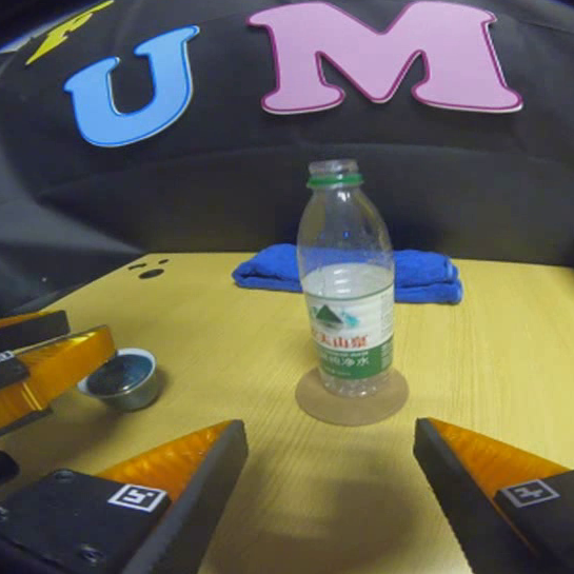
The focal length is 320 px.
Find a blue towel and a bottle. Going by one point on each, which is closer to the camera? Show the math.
Blue towel: at (426, 273), depth ≈ 43.4 cm
Bottle: at (347, 262), depth ≈ 19.3 cm
Comparison: 19.3 < 43.4
Closer to the camera: bottle
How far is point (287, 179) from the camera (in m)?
0.471
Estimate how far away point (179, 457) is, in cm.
10.4
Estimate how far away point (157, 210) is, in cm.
54.2
